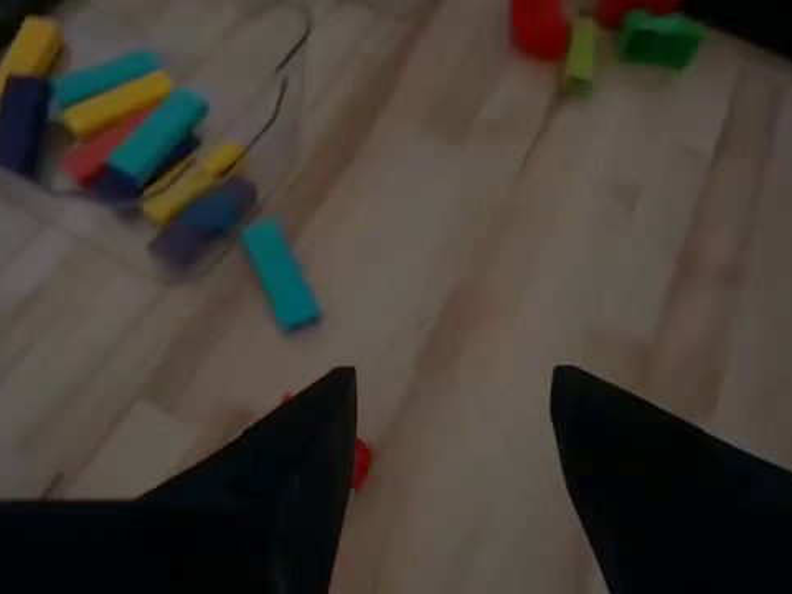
If the robot exchanged the positions of the blue block at pixel (296, 311) and the cyan block at pixel (174, 117), would the blue block at pixel (296, 311) appear on the right or left of the cyan block at pixel (174, 117)? left
If the red block at pixel (86, 157) is struck on the side facing toward the blue block at pixel (296, 311), which way does it get knocked from the camera's view, left or right? left
In a Cartesian frame with y pointing up over the image, would subtracting the y of the red block at pixel (86, 157) from the y of the blue block at pixel (296, 311) give a positive or negative number? negative
Scanning the photo from top to bottom, which of the blue block at pixel (296, 311) or the cyan block at pixel (174, 117) would you reach first? the cyan block
Suppose another picture is butted against this photo's right edge. Is the red block at pixel (86, 157) nearer that shared border than the opposite edge? no
